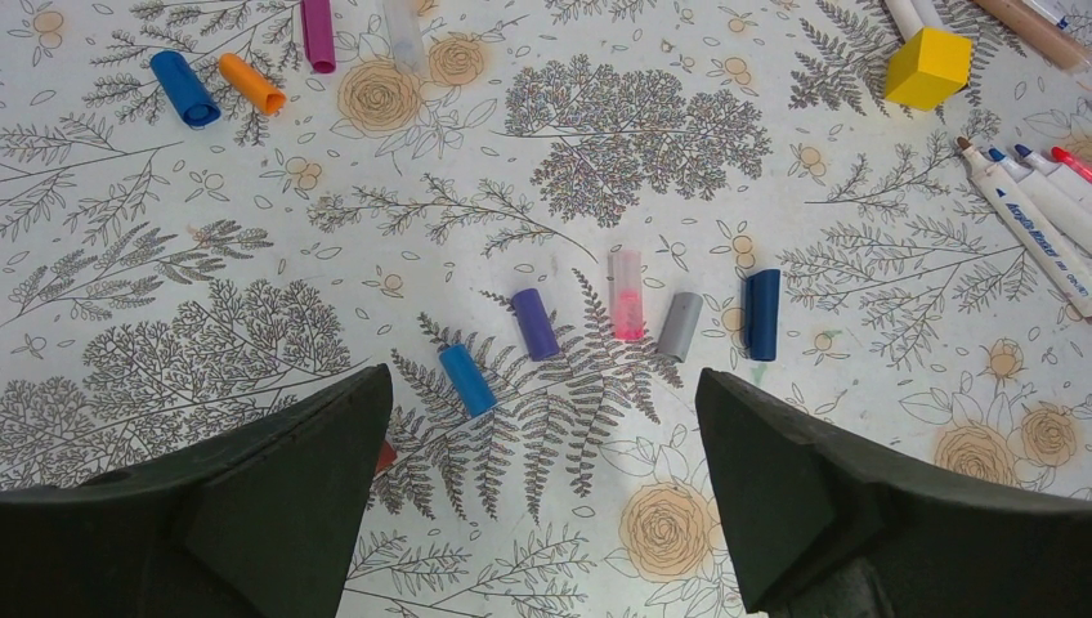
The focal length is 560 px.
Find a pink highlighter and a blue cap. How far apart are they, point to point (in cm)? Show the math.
Pink highlighter: pixel (627, 309), depth ≈ 24.3 cm
Blue cap: pixel (195, 106), depth ≈ 24.4 cm
Difference across the image ≈ 21.2 cm
Depth difference = 24.4 - 24.3 = 0.1 cm
Total distance = √(difference across the image² + depth difference²) = √(21.2² + 0.1²) = 21.2 cm
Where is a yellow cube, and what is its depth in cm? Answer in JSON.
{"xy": [930, 63], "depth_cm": 26.2}
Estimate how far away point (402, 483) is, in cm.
23.1
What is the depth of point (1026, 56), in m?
0.298
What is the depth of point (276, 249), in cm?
24.6
